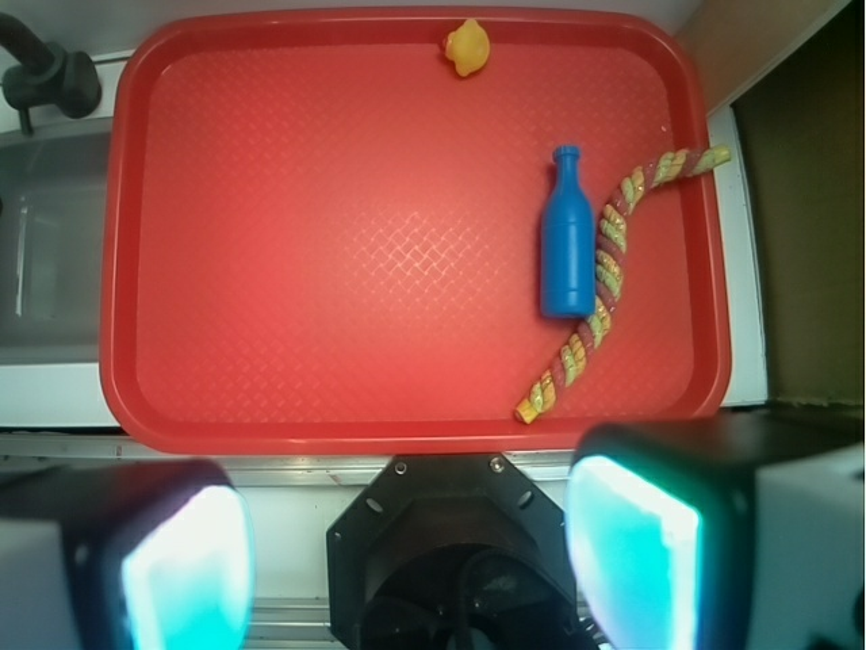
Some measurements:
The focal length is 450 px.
From the camera's view, the space between the blue bottle at (567, 236) and the grey faucet at (48, 75) lies on which side of the blue bottle at (567, 236), right or left?
A. left
B. right
A
Pulling the grey faucet at (48, 75) to centre it in the picture: is the trailing edge its right or left side?
A. right
B. left
B
